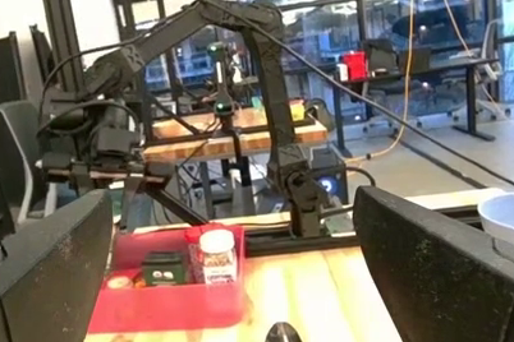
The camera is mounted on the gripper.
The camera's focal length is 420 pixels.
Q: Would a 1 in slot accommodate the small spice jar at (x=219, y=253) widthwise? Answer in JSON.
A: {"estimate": false}
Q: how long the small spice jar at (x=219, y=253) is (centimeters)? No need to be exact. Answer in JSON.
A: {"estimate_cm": 7}
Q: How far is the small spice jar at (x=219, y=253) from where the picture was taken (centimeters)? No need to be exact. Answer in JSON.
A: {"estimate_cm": 55}
